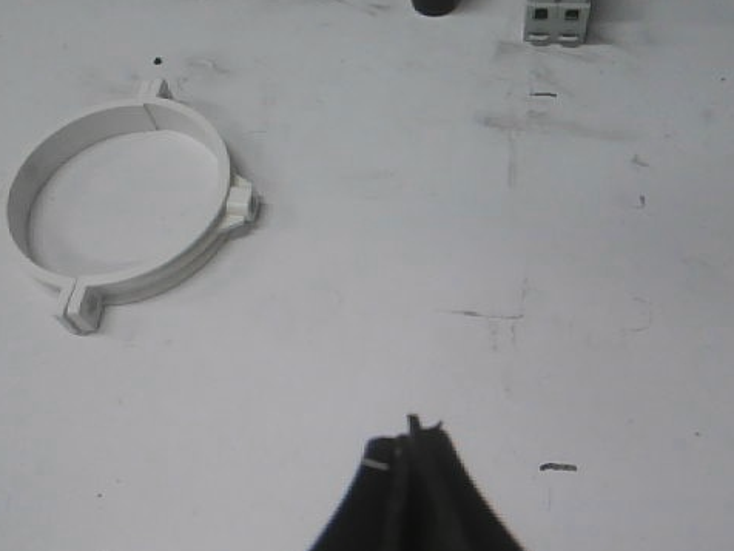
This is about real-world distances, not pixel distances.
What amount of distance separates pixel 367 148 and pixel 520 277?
11.6 centimetres

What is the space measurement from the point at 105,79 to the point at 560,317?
0.308 meters

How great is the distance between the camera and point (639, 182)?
39.4 centimetres

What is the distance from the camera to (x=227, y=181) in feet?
1.307

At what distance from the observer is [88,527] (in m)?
0.333

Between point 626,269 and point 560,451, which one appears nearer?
point 560,451

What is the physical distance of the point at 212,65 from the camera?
470mm

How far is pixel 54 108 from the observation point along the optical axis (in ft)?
1.523

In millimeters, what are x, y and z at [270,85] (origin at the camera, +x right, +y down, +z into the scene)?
(-57, -113, 457)

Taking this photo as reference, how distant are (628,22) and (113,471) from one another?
1.232ft

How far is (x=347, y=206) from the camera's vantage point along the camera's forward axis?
407 mm

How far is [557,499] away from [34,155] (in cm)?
32.2

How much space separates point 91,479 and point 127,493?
0.018 meters

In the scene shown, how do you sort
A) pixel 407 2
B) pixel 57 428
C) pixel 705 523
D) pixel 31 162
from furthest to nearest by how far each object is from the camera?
pixel 407 2 → pixel 31 162 → pixel 57 428 → pixel 705 523

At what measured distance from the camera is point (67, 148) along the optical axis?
437 mm

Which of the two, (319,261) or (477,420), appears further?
(319,261)

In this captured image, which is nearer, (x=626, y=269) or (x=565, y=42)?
(x=626, y=269)

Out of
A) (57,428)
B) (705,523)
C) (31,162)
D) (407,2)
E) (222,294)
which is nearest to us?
(705,523)

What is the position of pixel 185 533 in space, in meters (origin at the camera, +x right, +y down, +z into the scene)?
(-0.077, 0.110, 0.327)

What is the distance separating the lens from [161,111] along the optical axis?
0.433 m

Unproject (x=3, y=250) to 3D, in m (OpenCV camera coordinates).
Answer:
(-0.193, -0.013, 0.415)

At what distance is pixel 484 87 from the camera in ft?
1.439

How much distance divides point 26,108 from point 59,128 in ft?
0.181
